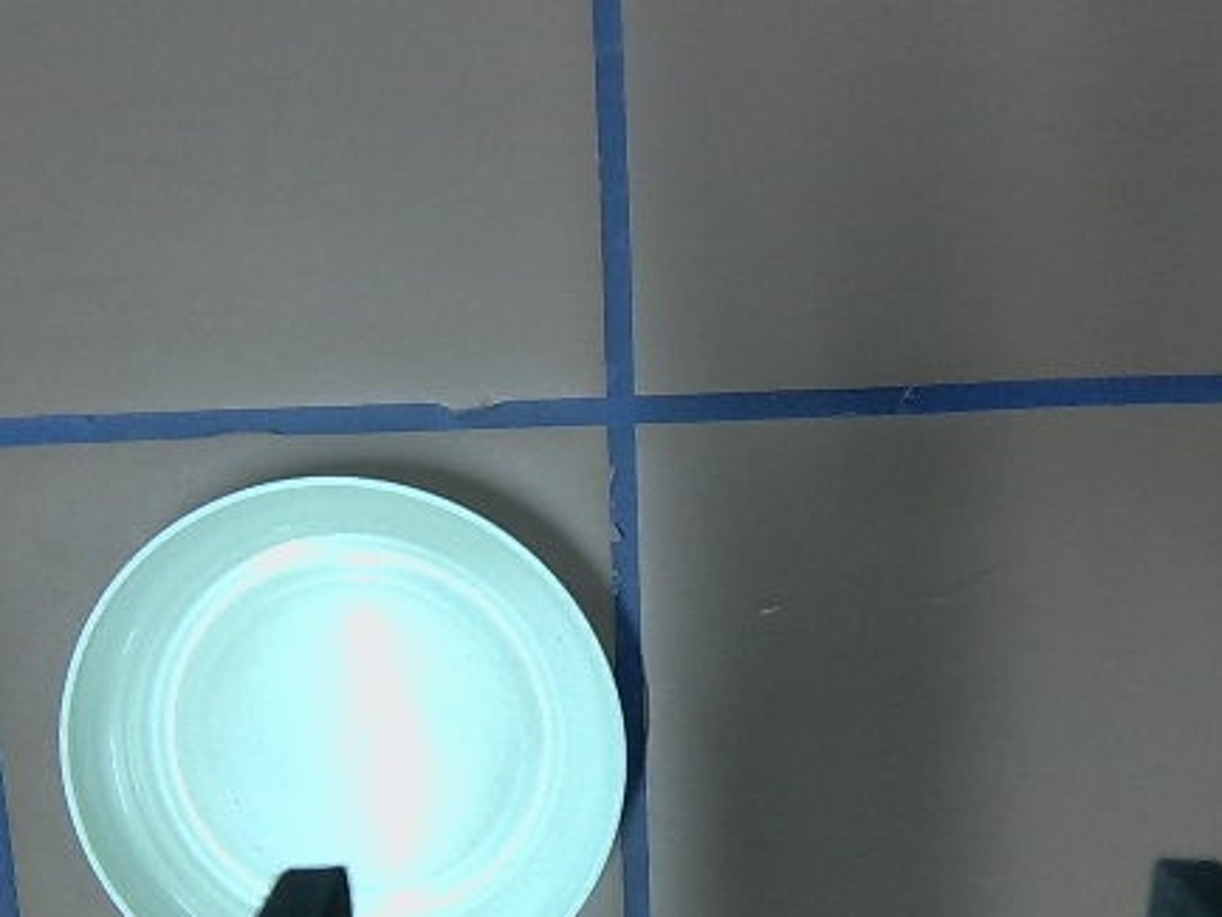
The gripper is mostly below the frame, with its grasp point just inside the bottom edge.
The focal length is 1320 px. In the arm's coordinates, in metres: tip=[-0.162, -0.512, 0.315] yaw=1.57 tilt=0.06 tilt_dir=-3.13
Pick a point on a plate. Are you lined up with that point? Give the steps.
Plate: at (331, 672)
Where the gripper would land: (706, 566)
Error right in the picture: about -0.134 m
Error up in the picture: about -0.035 m
Picture right, in the arm's axes = (cos(yaw), sin(yaw)) = (cos(1.57), sin(1.57)) = (0.001, 1.000)
Picture up, in the arm's axes = (-sin(yaw), cos(yaw)) = (-1.000, 0.001)
Move = error right * picture right + error up * picture up = -0.134 * (0.001, 1.000) + (-0.035) * (-1.000, 0.001) = (0.035, -0.134) m
Target = tip + move = (-0.162, -0.512) + (0.035, -0.134) = (-0.127, -0.646) m
Length of the move = sqrt(0.035^2 + (-0.134)^2) = 0.138 m
Lined up (within 0.02 m)? 0.138 >= 0.02, so no
